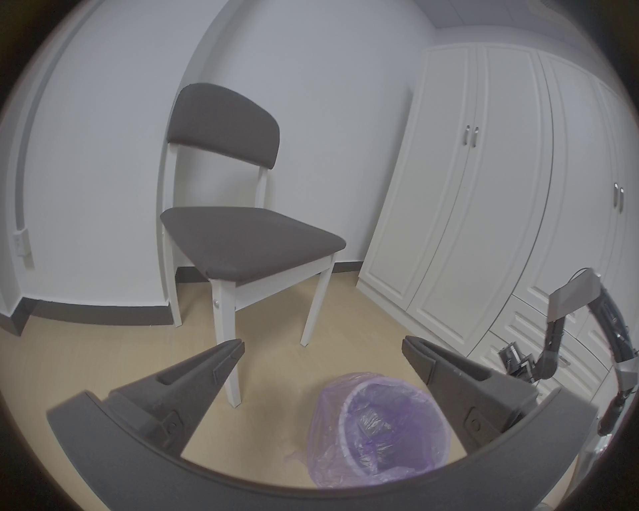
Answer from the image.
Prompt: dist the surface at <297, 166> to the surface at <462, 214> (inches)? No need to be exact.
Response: 32

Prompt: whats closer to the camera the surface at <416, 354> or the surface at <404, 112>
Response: surface at <416, 354>

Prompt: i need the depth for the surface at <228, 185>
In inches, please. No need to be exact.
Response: 27

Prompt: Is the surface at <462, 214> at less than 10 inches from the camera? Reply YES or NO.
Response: NO

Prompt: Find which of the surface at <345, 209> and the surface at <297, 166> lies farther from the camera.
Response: surface at <345, 209>

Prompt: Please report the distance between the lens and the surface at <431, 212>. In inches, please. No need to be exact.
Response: 29

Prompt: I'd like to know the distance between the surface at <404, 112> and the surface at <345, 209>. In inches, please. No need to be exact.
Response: 36

